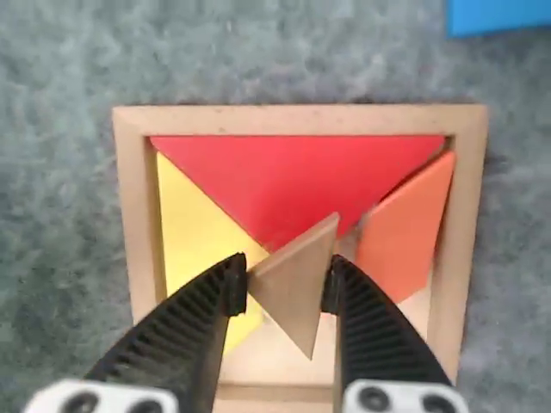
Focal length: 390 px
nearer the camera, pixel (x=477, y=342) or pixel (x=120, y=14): Pixel (x=120, y=14)
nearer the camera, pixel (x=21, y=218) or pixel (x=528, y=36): Pixel (x=528, y=36)
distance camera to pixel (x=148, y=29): 137 mm
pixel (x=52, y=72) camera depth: 143 mm
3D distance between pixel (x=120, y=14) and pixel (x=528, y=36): 138 mm
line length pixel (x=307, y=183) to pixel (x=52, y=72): 101 mm
